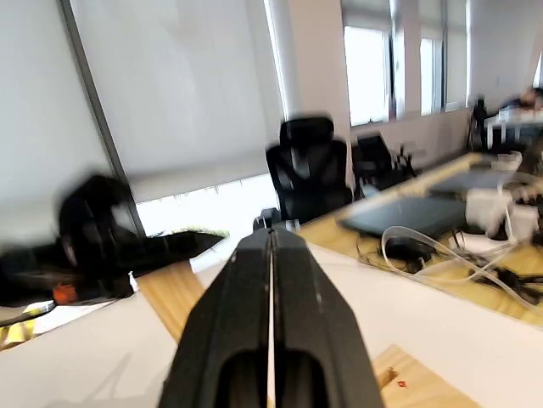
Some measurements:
Query: Depth-wise, the surface at (532, 394) or the surface at (387, 344): which comes first?
A) the surface at (532, 394)
B) the surface at (387, 344)
Result: A
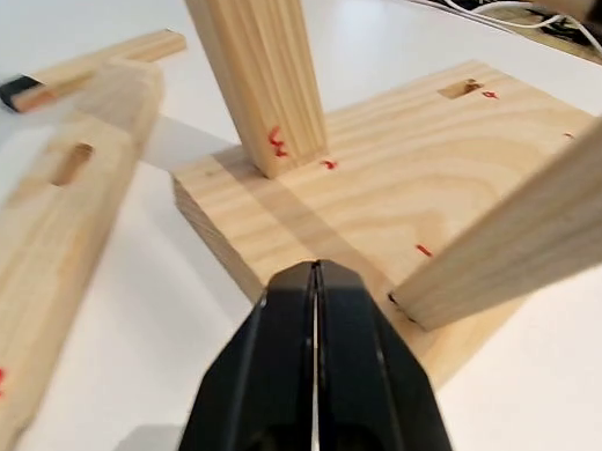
Query: Depth-wise, the surface at (86, 254) or the surface at (10, 448): which comes first?
A) the surface at (86, 254)
B) the surface at (10, 448)
Result: B
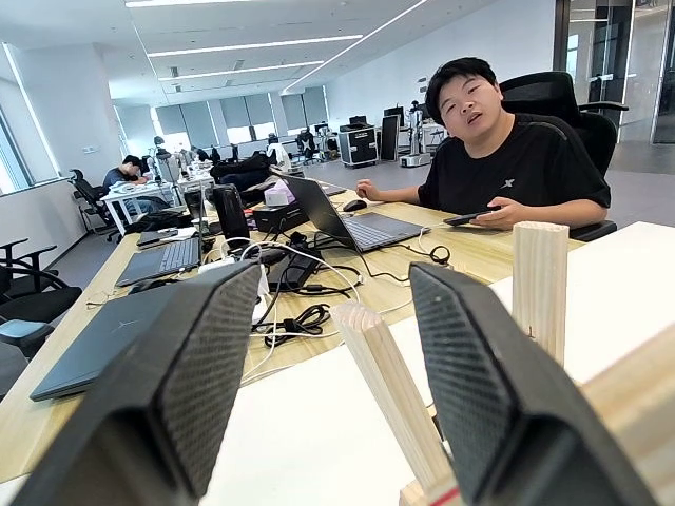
Query: Depth-wise, the surface at (447, 422) or the surface at (448, 199): which comes first?
A) the surface at (448, 199)
B) the surface at (447, 422)
Result: B
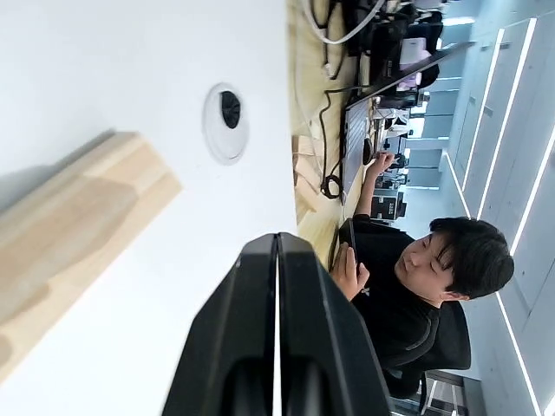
Query: Depth-wise, the surface at (438, 264) or the surface at (174, 126): which comes first?
A) the surface at (174, 126)
B) the surface at (438, 264)
Result: A
